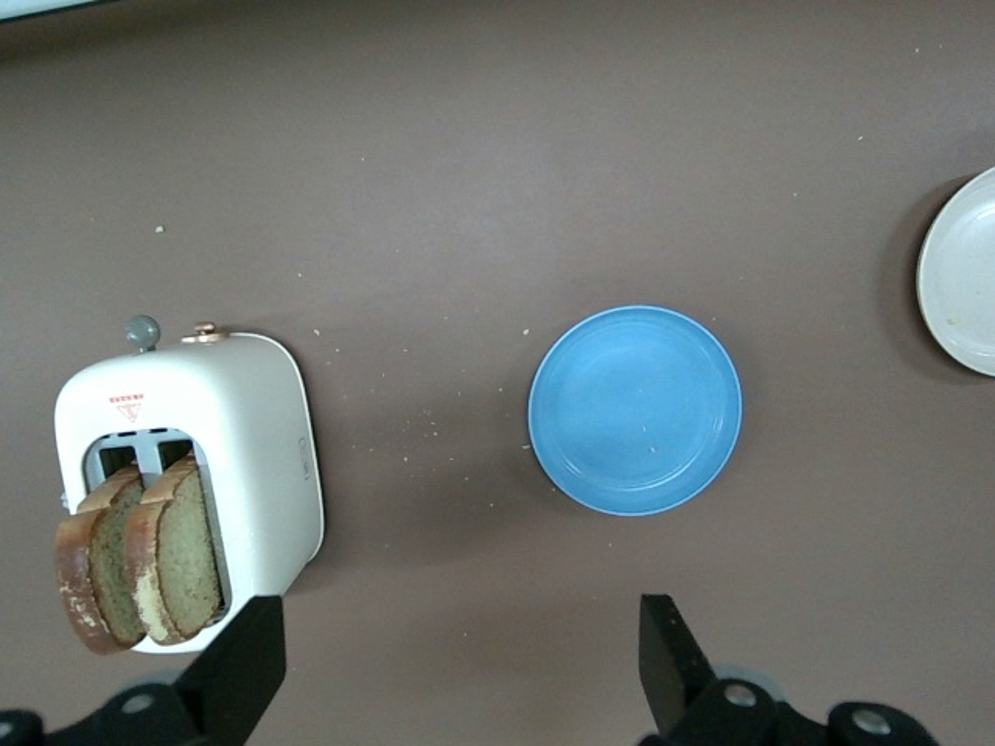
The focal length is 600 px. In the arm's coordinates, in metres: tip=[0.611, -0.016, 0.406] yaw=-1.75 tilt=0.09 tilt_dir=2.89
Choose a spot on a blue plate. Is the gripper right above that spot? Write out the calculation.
Blue plate: pixel (638, 400)
Spot straight below the gripper: (494, 368)
Error right in the image ≈ 0.136 m
Error up in the image ≈ -0.033 m
Image right, in the arm's axes = (cos(yaw), sin(yaw)) = (cos(-1.75), sin(-1.75)) = (-0.178, -0.984)
Image up, in the arm's axes = (-sin(yaw), cos(yaw)) = (0.984, -0.178)
Move = error right × image right + error up × image up = 0.136 × (-0.178, -0.984) + (-0.033) × (0.984, -0.178) = (-0.057, -0.128) m
New position = tip + move = (0.611, -0.016) + (-0.057, -0.128) = (0.554, -0.144) m
Length of the move = √((-0.057)² + (-0.128)²) = 0.140 m
Lined up (within 0.02 m)? 0.140 ≥ 0.02, so no
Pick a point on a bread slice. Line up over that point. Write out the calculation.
Bread slice: pixel (95, 589)
Spot straight below the gripper: (494, 368)
Error right in the image ≈ -0.241 m
Error up in the image ≈ -0.094 m
Image right, in the arm's axes = (cos(yaw), sin(yaw)) = (cos(-1.75), sin(-1.75)) = (-0.178, -0.984)
Image up, in the arm's axes = (-sin(yaw), cos(yaw)) = (0.984, -0.178)
Move = error right × image right + error up × image up = -0.241 × (-0.178, -0.984) + (-0.094) × (0.984, -0.178) = (-0.050, 0.254) m
New position = tip + move = (0.611, -0.016) + (-0.050, 0.254) = (0.561, 0.238) m
Length of the move = √((-0.050)² + 0.254²) = 0.259 m
Lined up before the move (within 0.02 m)? 0.259 ≥ 0.02, so no
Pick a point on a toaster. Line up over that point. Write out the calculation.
Toaster: pixel (219, 395)
Spot straight below the gripper: (494, 368)
Error right in the image ≈ -0.188 m
Error up in the image ≈ 0.011 m, ignoring height (the point only appears below the landing spot because of the viewpoint)
Image right, in the arm's axes = (cos(yaw), sin(yaw)) = (cos(-1.75), sin(-1.75)) = (-0.178, -0.984)
Image up, in the arm's axes = (-sin(yaw), cos(yaw)) = (0.984, -0.178)
Move = error right × image right + error up × image up = -0.188 × (-0.178, -0.984) + 0.011 × (0.984, -0.178) = (0.044, 0.183) m
New position = tip + move = (0.611, -0.016) + (0.044, 0.183) = (0.655, 0.167) m
Length of the move = √(0.044² + 0.183²) = 0.188 m
Lined up before the move (within 0.02 m)? 0.188 ≥ 0.02, so no
